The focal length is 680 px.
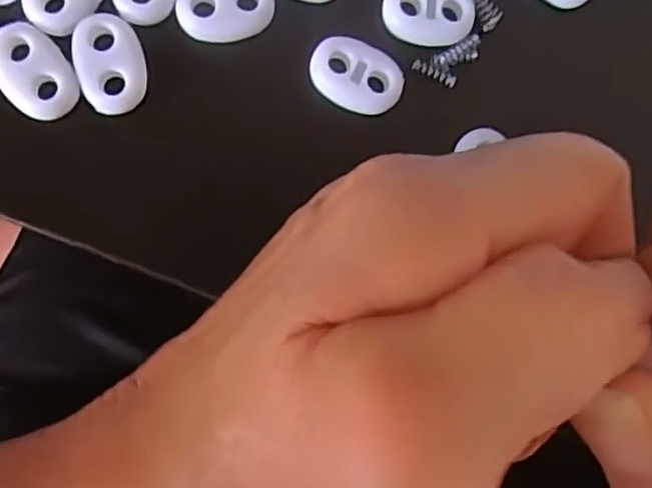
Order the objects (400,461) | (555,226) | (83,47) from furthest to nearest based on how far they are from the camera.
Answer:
(83,47), (555,226), (400,461)

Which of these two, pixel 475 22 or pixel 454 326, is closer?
pixel 454 326

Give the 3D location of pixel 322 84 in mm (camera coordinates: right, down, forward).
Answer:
(-1, -38, 163)

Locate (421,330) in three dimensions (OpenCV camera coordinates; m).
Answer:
(0.012, 0.011, 0.084)

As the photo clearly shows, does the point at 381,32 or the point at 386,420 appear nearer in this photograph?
the point at 386,420

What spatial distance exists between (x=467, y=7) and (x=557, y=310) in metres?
0.105

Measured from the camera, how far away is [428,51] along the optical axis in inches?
6.64

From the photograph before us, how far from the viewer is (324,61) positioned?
0.163 metres

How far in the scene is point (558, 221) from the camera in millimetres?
104

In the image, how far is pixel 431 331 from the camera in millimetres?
84

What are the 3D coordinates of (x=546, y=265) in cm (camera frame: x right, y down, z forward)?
(3.0, 0.3, 9.2)

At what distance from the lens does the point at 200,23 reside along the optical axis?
0.160 metres

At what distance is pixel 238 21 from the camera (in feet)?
0.526

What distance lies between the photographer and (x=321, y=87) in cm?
16.3

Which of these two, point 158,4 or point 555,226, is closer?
point 555,226

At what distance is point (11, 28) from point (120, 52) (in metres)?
0.024

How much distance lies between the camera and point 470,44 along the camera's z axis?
0.556ft

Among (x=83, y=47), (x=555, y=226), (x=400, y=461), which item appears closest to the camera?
(x=400, y=461)

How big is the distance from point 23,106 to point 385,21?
0.284ft

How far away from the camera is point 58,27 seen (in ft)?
0.510

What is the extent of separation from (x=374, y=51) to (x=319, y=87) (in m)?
0.016

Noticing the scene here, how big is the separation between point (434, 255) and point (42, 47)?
0.361ft
